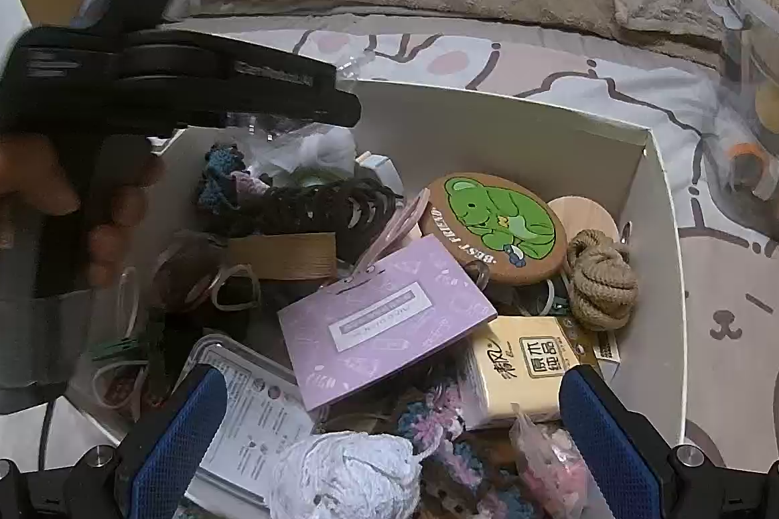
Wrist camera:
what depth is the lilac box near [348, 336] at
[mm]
189 mm
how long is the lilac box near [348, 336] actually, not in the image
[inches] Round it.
4 in
